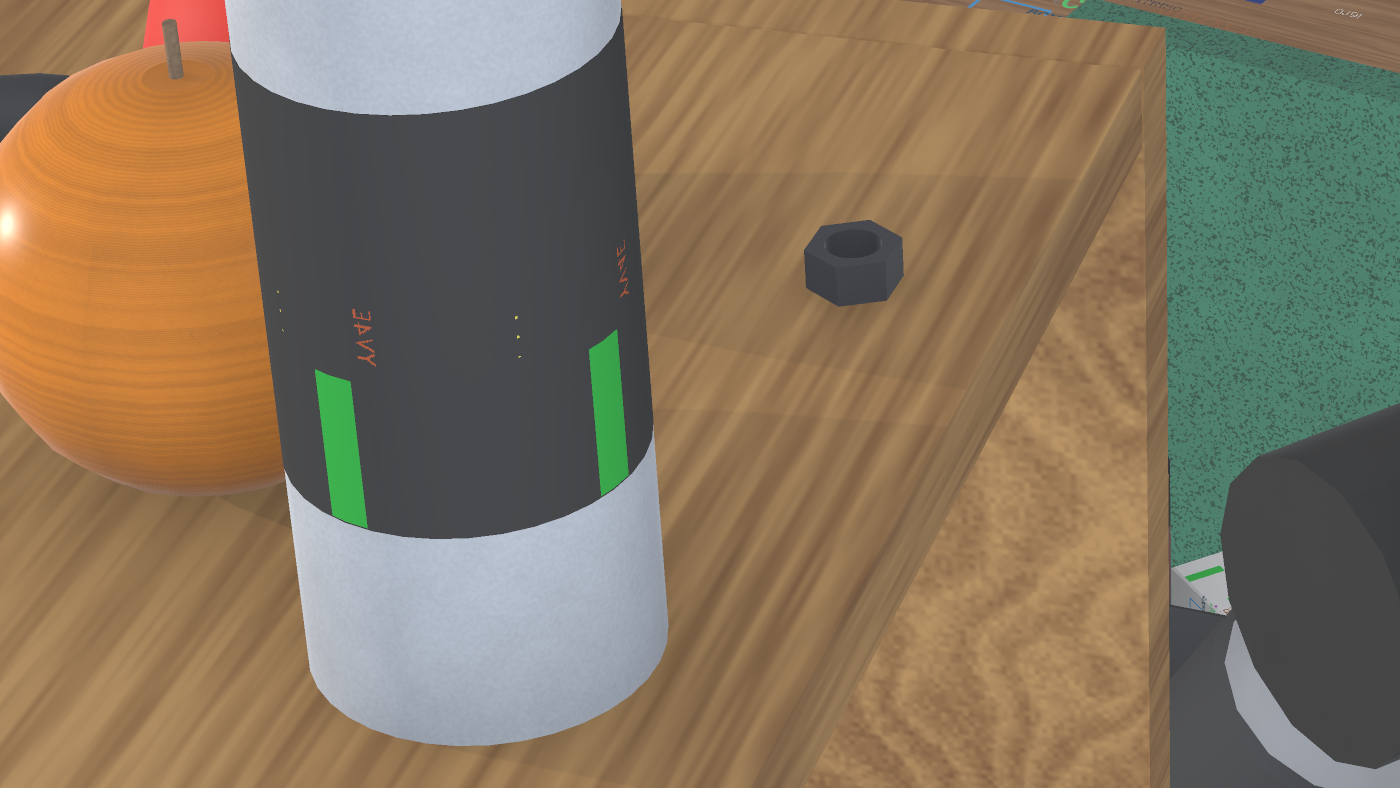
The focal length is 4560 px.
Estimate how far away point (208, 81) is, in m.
0.770
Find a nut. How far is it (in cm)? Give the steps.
Location: (854, 263)
Opposite edges: (805, 269), (902, 257)
Size in the image = √((902 - 805)² + (269 - 257)²) = 98 px
Physical size ≈ 1.8 cm
Depth = focal length · physical size / size in the image = 4560 · 1.8 / 98 = 83.8 cm
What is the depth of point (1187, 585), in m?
1.653
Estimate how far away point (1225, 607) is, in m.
1.637
